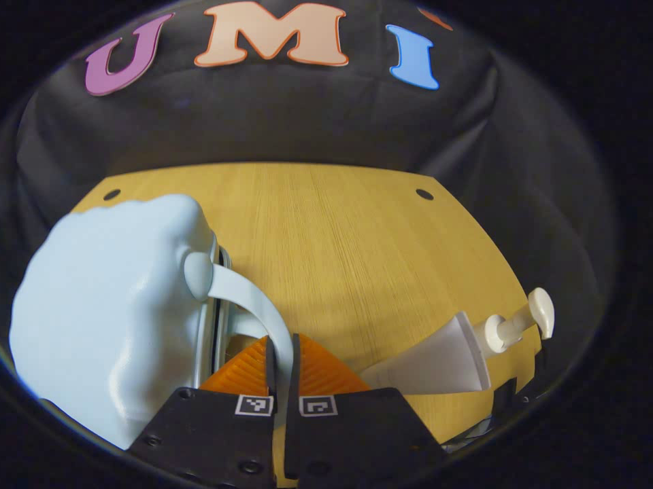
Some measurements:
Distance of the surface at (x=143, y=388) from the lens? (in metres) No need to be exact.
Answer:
0.06 metres
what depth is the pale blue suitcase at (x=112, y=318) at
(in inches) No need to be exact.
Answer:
3 inches
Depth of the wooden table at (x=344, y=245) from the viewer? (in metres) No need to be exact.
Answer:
0.34 metres
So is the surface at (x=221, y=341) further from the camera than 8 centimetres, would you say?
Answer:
Yes
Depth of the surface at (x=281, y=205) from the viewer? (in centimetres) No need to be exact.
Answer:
39 centimetres
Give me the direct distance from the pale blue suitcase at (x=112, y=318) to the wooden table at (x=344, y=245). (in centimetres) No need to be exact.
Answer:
31 centimetres
